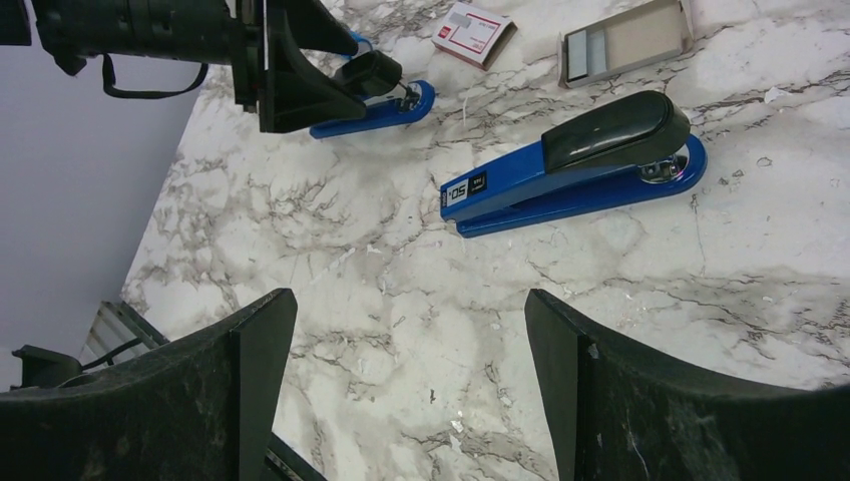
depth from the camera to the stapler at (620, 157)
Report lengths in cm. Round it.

Roughly 21cm.

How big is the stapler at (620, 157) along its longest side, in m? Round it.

Roughly 0.14m.

